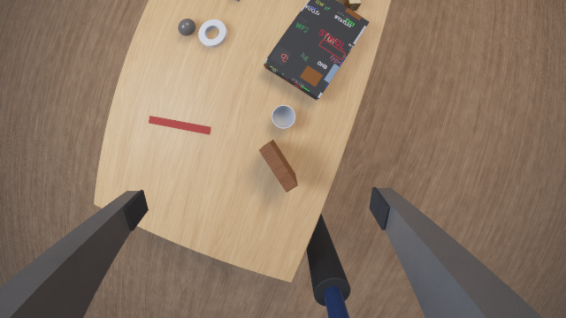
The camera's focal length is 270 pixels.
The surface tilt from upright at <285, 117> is 90 degrees.
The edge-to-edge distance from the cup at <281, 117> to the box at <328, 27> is 4 centimeters.
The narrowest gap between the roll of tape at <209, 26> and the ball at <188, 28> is 1 centimeter.
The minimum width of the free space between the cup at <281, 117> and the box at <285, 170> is 3 centimeters.
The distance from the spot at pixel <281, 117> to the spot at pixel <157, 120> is 27 centimeters.
